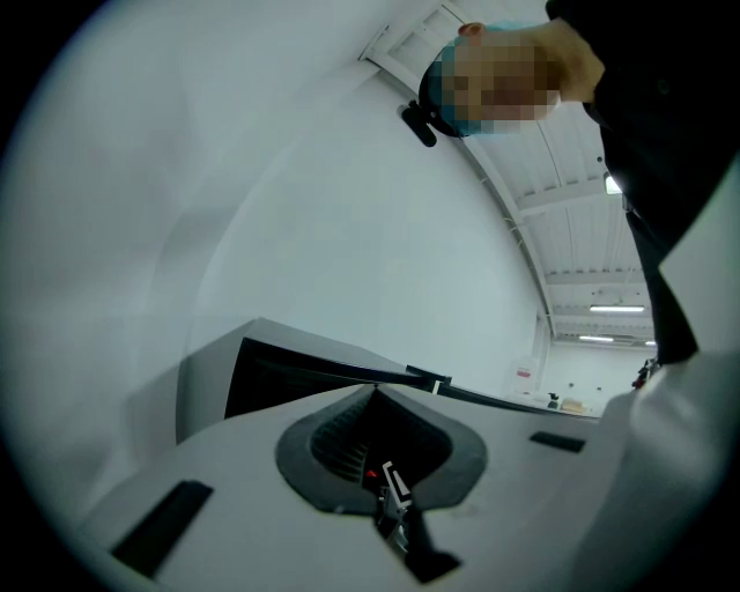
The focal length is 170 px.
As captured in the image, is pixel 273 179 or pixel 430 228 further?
pixel 430 228

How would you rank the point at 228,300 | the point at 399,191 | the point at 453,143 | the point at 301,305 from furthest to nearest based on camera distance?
the point at 453,143 > the point at 399,191 > the point at 301,305 > the point at 228,300

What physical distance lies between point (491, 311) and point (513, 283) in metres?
0.841

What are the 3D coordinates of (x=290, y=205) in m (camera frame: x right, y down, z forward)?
(-0.245, -0.280, 0.476)

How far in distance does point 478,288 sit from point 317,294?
1.196m

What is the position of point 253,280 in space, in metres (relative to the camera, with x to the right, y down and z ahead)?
(-0.314, -0.042, 0.419)

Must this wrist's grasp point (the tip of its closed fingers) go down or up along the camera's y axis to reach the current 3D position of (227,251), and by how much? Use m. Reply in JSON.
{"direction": "up", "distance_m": 0.170}

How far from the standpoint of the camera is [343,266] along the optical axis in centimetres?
58.3

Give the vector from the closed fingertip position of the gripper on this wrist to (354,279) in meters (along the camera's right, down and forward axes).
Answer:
(-0.064, -0.112, 0.496)

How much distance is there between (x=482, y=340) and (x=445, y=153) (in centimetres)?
151.9

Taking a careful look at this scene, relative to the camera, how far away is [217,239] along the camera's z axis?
1.168 feet

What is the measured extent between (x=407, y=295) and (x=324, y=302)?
38.4cm

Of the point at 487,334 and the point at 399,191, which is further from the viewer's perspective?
the point at 487,334

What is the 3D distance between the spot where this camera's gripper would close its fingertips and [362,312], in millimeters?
516

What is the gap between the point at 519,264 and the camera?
1995 millimetres

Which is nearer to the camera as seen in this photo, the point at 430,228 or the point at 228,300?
the point at 228,300

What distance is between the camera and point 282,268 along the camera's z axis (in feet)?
1.523

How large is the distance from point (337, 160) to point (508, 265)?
203.7 cm

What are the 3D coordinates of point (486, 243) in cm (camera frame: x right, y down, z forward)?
(102.3, -46.4, 134.2)

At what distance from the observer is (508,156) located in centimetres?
122.1

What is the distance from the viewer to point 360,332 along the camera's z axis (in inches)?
24.26

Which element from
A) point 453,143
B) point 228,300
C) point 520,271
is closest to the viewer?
point 228,300

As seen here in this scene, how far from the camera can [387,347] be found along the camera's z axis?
693 mm

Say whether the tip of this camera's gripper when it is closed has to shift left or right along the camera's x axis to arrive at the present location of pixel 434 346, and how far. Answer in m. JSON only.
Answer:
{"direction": "right", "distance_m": 0.333}

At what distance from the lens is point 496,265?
145.7cm

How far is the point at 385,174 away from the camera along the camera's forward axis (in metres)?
0.715

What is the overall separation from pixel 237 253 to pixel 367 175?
1.926 ft
